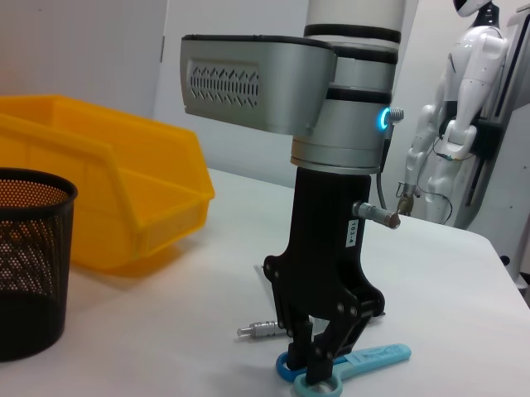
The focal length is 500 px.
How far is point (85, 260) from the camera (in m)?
0.45
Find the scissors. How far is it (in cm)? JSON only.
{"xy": [378, 357], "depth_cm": 39.0}
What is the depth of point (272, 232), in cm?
63.1
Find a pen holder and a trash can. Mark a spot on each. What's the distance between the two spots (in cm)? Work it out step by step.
Pen holder: pixel (26, 256), depth: about 30.7 cm
Trash can: pixel (31, 273), depth: about 31.4 cm
Offset across the image: about 1.1 cm
Depth offset = 31.4 - 30.7 = 0.7 cm
Total distance = sqrt(offset across the image^2 + depth offset^2) = sqrt(1.1^2 + 0.7^2) = 1.3 cm
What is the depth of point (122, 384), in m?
0.32
